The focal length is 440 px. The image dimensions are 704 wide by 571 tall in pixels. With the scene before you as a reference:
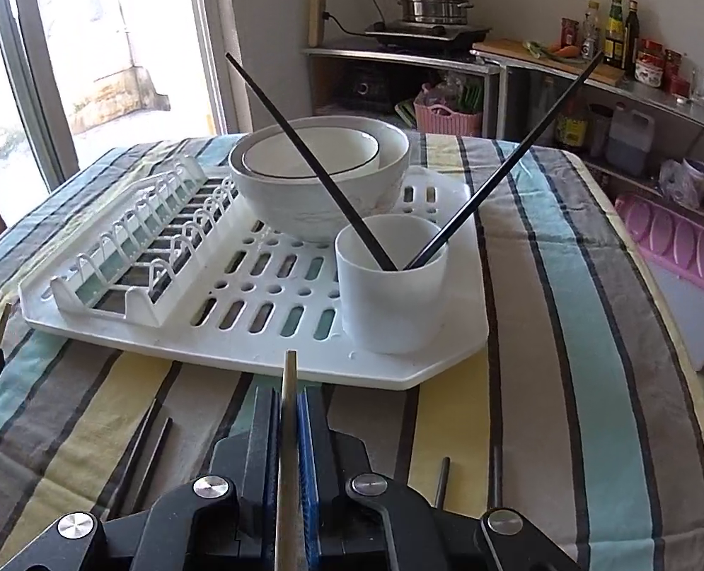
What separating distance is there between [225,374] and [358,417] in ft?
0.298

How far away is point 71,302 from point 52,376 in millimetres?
65

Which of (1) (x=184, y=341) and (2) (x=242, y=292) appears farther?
(2) (x=242, y=292)

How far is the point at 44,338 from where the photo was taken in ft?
0.952

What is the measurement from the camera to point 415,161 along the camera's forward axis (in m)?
0.513

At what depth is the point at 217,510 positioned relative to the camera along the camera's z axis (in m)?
0.066

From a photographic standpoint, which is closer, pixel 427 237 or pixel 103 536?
pixel 103 536

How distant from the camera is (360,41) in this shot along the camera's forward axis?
4.724 feet

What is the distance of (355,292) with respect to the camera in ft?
0.816

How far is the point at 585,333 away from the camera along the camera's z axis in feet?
0.951

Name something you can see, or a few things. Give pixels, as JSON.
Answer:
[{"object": "counter", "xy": [676, 99]}]

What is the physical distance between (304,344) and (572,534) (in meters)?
0.200

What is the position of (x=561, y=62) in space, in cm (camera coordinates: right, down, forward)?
(61.2, -61.4, 100.7)

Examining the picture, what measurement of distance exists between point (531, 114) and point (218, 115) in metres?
1.121

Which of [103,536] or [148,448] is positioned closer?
[103,536]

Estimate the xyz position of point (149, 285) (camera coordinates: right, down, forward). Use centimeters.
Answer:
(-16.2, -0.1, 32.4)

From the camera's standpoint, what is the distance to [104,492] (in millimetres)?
196

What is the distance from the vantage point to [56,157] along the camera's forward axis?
102.5cm
